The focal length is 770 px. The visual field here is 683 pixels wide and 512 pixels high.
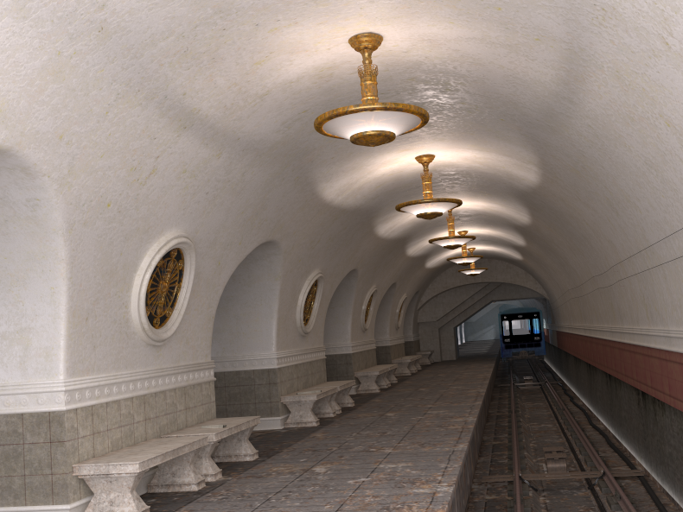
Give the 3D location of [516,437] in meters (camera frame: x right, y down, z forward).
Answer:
(3.58, 3.71, 15.43)

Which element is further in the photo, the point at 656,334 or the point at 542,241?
the point at 542,241

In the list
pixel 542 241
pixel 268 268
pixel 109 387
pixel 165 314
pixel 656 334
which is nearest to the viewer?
pixel 109 387

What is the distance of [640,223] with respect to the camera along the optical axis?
8469mm

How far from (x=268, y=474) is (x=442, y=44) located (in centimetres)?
476

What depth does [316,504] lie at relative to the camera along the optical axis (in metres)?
6.55

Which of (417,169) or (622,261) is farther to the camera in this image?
(417,169)

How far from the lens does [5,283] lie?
6.63 m

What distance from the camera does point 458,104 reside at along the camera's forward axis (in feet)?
28.6

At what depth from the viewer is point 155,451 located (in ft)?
22.9

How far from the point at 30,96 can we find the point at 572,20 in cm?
372

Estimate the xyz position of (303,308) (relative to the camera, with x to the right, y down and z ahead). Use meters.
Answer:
(-0.67, 0.93, 13.55)

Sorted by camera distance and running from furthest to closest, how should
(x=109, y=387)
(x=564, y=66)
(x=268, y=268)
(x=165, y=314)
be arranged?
(x=268, y=268) > (x=165, y=314) > (x=109, y=387) > (x=564, y=66)

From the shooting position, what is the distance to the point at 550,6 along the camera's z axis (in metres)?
5.33

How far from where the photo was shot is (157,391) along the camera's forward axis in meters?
8.21

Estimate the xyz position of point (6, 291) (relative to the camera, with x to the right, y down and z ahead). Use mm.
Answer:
(-2835, 303, 6653)

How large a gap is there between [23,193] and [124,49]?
142 centimetres

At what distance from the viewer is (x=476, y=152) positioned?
11.0 m

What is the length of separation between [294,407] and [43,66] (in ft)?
27.2

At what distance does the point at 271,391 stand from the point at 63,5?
8483mm

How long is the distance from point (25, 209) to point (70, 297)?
89cm

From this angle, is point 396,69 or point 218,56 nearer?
point 218,56

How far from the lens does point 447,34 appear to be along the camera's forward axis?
6577 mm
